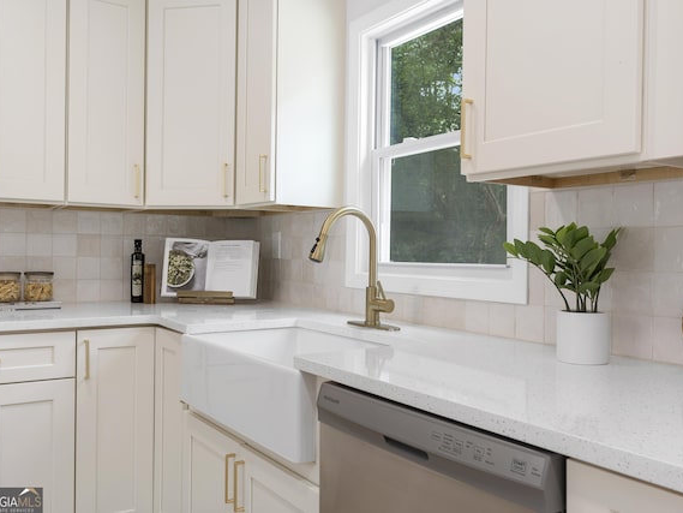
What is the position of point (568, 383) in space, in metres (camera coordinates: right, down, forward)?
(0.44, 0.25, 1.18)

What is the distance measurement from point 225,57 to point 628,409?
218cm

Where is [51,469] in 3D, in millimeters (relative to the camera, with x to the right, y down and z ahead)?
(-1072, 784, 2272)

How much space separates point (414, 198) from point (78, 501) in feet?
5.60

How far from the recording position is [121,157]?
8.75 feet

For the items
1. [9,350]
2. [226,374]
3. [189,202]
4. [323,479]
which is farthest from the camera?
[189,202]

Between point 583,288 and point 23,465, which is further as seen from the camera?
point 23,465

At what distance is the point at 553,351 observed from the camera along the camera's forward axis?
157 cm

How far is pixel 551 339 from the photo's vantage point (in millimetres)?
1679

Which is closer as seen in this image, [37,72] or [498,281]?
[498,281]

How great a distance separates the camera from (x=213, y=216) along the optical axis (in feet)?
10.8

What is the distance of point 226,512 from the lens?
1.78 m

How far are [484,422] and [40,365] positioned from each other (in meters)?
1.82

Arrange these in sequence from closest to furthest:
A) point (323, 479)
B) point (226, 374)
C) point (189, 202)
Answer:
point (323, 479) → point (226, 374) → point (189, 202)

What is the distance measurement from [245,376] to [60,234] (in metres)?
1.69

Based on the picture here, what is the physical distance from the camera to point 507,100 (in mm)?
1366

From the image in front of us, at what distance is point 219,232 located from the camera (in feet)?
10.9

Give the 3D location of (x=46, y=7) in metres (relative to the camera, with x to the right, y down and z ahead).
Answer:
(-1.19, -1.00, 2.49)

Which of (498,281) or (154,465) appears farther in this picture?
(154,465)

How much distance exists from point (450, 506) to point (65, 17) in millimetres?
2444

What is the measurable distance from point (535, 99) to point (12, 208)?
237cm

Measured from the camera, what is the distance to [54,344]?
2.24 m

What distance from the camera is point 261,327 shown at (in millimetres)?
2247
